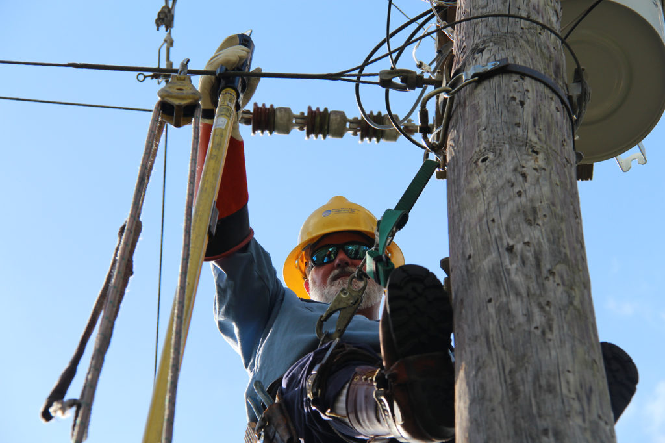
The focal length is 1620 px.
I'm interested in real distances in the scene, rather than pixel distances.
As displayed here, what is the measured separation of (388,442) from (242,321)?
216 cm

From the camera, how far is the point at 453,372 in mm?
4318

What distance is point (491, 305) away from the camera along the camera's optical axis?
3868 mm

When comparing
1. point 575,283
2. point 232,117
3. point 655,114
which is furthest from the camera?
point 655,114

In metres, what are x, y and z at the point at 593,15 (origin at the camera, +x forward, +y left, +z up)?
(6.82, -1.10, 0.87)

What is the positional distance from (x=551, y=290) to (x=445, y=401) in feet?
1.90

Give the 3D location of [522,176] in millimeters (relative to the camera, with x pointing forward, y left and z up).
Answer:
(4268, -501, 119)

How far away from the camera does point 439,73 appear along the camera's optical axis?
6.16m

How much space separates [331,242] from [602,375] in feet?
19.7

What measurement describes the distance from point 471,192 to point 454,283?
29cm

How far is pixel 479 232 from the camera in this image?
417 centimetres

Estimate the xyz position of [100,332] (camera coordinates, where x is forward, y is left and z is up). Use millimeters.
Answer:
(4035, 577, -278)

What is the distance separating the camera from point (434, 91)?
16.8ft

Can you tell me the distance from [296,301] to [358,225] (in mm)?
1561

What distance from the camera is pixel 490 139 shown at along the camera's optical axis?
451 cm

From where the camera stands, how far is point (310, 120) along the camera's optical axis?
8093mm

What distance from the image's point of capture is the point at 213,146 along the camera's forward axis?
5613 millimetres

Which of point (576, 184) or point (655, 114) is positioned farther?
point (655, 114)

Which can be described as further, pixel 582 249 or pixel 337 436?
pixel 337 436

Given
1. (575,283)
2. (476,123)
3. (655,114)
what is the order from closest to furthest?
(575,283)
(476,123)
(655,114)

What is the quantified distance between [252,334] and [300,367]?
1.56 meters

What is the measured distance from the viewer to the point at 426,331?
4.28 metres
